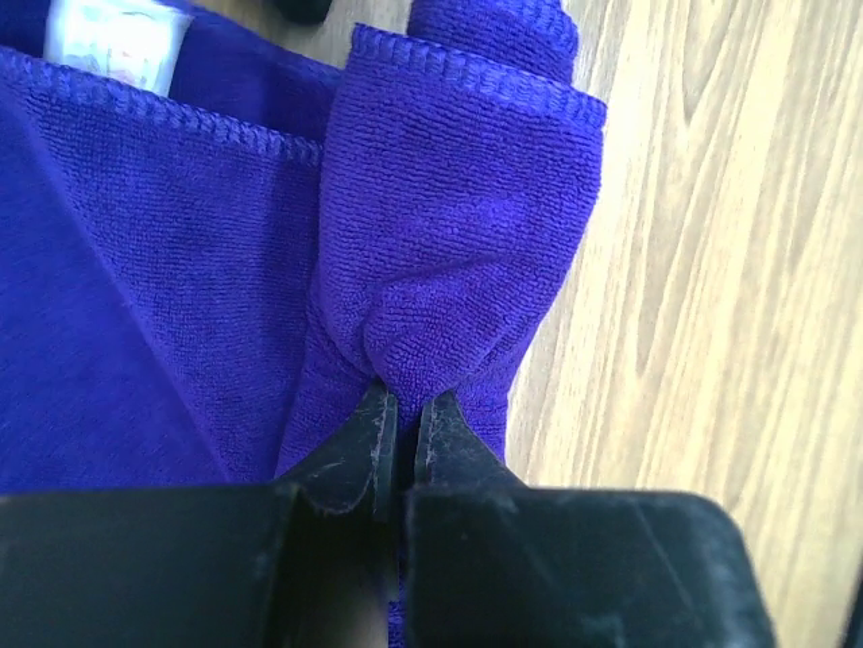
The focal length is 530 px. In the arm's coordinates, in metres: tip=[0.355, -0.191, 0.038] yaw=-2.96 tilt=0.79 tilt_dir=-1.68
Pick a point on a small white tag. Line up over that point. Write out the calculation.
Small white tag: at (127, 41)
Where the gripper would land: (393, 368)
Gap right in the image: about -0.069 m
Gap up in the image: about 0.090 m
Image right, in the arm's axes = (cos(yaw), sin(yaw)) = (cos(-2.96), sin(-2.96)) = (-0.984, -0.181)
Image up, in the arm's axes = (-sin(yaw), cos(yaw)) = (0.181, -0.984)
Move = gap right * image right + gap up * image up = -0.069 * (-0.984, -0.181) + 0.090 * (0.181, -0.984) = (0.084, -0.076) m
Goal = tip + move = (0.355, -0.191) + (0.084, -0.076) = (0.439, -0.267) m
Distance to move = sqrt(0.084^2 + (-0.076)^2) = 0.113 m
Lined up to begin with (within 0.02 m)? 0.113 >= 0.02, so no
